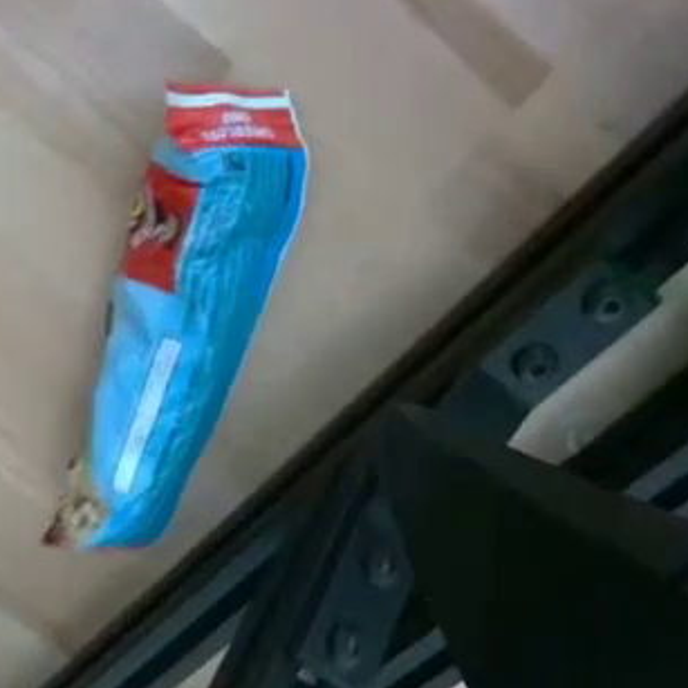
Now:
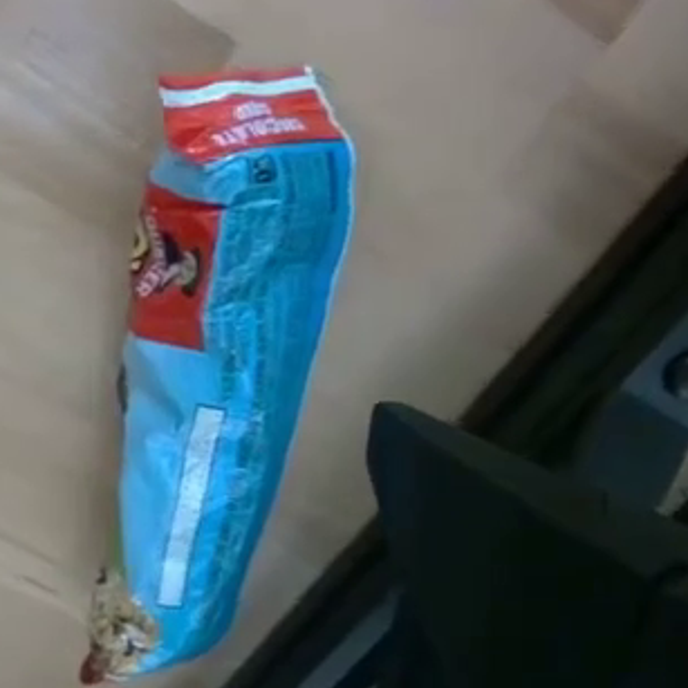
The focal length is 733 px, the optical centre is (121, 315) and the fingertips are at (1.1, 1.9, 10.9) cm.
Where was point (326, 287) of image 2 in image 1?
[274, 260]
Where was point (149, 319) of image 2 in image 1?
[136, 264]
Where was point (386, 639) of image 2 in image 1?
[266, 565]
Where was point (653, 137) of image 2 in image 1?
[544, 184]
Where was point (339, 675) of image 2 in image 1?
[227, 589]
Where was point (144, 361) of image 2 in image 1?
[128, 297]
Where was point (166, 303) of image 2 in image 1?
[151, 254]
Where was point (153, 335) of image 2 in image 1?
[137, 277]
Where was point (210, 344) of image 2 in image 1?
[180, 290]
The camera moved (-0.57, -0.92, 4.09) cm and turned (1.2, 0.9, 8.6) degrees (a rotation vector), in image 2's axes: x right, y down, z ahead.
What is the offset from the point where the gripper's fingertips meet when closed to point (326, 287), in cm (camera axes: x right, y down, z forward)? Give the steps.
Same point in image 1: (274, 260)
Lens distortion: small
Corrected for the turn = (274, 260) rotated by (-1.2, -0.9, -8.6) degrees = (253, 254)
Shift in x = 253 − 326 = -73 px
Pixels from centre = 253 − 121 = 132 px
Depth = (focal length × move right − pixels from centre × move ahead) ÷ shift = (733 × (-0.57) − 132 × 4.09) ÷ (-73) = (-417.81 − 539.88) ÷ (-73) = -957.69 ÷ (-73) = 13.1 cm
Right of the camera = (x − centre x) × depth ÷ focal length = (326 − 121) × 13.1 ÷ 733 = 3.7 cm
Down from the camera = (y − centre y) × depth ÷ focal length = (287 − 315) × 13.1 ÷ 733 = -0.5 cm
Offset = (right, down, depth) − fingertips = (3.7, -0.5, 13.1) − (1.1, 1.9, 10.9) = (2.6, -2.4, 2.2) cm
Is that point where the fingertips would close? no
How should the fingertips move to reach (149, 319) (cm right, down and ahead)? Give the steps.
Same point in image 1: (136, 264)
Lens distortion: small
Corrected for the turn = (136, 264) rotated by (-1.2, -0.9, -8.6) degrees = (118, 279)
Shift in y = 279 − 319 = -40 px
Pixels from centre = 279 − 315 = -36 px
Depth = (focal length × move down − pixels from centre × move ahead) ÷ shift = (733 × (-0.92) − (-36) × 4.09) ÷ (-40) = (-674.36 − (-147.24)) ÷ (-40) = -527.12 ÷ (-40) = 13.2 cm
Right of the camera = (x − centre x) × depth ÷ focal length = (149 − 121) × 13.2 ÷ 733 = 0.5 cm
Down from the camera = (y − centre y) × depth ÷ focal length = (319 − 315) × 13.2 ÷ 733 = 0.1 cm
Offset = (right, down, depth) − fingertips = (0.5, 0.1, 13.2) − (1.1, 1.9, 10.9) = (-0.6, -1.8, 2.3) cm
Is that point where the fingertips would close? no
